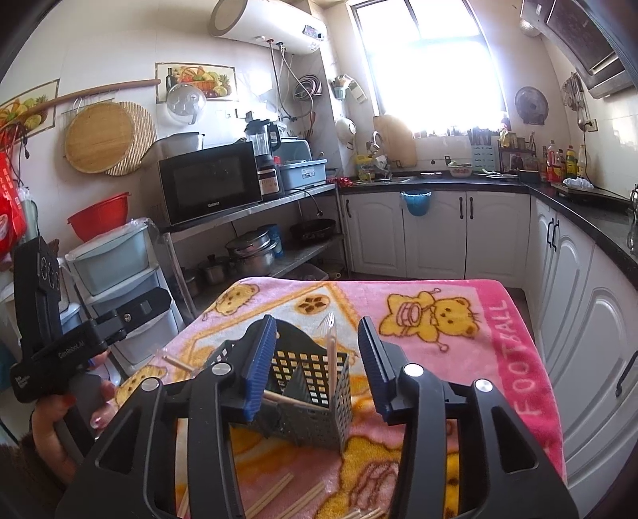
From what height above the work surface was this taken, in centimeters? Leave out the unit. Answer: 31.1
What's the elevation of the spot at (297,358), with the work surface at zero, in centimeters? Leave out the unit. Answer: 10.6
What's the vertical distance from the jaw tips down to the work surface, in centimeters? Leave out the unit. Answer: 23.1
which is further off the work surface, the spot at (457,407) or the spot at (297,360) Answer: spot at (457,407)
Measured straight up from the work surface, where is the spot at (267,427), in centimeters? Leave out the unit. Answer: 2.7
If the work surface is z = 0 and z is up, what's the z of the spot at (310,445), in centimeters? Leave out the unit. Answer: 0.0
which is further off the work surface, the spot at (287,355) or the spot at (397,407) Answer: spot at (397,407)
